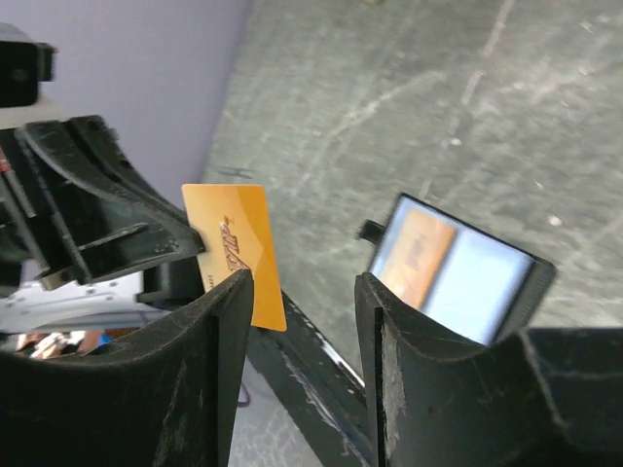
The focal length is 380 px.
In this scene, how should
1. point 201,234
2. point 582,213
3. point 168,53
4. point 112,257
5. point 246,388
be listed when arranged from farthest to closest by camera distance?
point 168,53
point 246,388
point 582,213
point 112,257
point 201,234

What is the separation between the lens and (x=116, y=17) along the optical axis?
59.8 centimetres

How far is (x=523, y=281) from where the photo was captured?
0.920ft

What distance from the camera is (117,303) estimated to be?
0.487m

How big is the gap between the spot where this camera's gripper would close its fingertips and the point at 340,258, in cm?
29.9

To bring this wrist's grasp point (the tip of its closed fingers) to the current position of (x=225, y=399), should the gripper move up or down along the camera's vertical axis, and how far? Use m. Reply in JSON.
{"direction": "down", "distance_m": 0.030}

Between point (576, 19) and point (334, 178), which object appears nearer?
point (576, 19)

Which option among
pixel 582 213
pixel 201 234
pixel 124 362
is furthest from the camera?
pixel 582 213

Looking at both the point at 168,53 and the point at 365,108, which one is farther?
the point at 168,53

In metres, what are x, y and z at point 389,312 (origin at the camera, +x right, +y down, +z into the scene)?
(0.018, 0.021, 0.096)

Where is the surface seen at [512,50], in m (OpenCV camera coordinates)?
(0.162, -0.151, 0.316)

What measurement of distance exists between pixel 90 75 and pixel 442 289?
24.83 inches

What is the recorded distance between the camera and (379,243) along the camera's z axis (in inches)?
15.61

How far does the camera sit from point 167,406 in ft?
0.219

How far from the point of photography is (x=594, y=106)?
26.7cm

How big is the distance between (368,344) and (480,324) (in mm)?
225

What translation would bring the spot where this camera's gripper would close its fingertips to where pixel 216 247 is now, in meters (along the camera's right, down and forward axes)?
(-0.053, -0.008, 0.062)

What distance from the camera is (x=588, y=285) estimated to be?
0.259 metres

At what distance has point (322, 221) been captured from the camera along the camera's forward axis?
477 millimetres

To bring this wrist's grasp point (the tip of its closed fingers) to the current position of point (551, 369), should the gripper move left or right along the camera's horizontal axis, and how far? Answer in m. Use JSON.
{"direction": "right", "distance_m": 0.023}

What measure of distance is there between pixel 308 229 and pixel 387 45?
0.773 feet

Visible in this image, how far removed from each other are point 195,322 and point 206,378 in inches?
0.53

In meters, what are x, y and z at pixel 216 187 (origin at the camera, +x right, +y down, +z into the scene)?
(-0.052, -0.022, 0.195)

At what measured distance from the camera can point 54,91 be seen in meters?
0.596

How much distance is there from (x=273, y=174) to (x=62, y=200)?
365 mm

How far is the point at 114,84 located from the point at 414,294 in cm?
59.9

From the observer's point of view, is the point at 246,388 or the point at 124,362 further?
the point at 246,388
